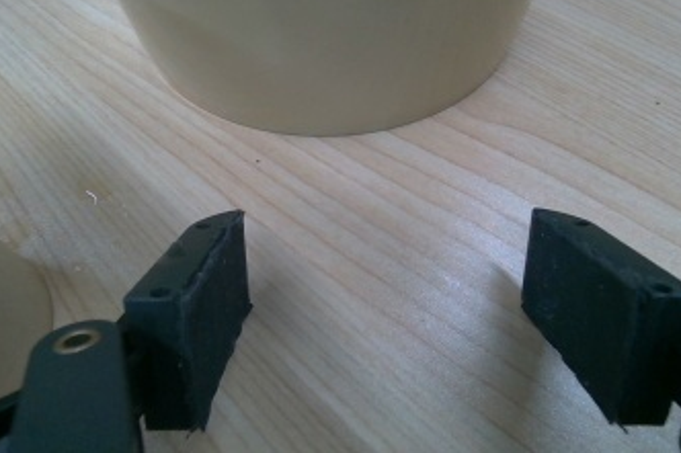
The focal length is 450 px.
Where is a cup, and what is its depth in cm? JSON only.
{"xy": [308, 48], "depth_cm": 10.3}
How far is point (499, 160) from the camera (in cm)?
12.6
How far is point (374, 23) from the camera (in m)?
0.099
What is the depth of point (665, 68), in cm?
14.5
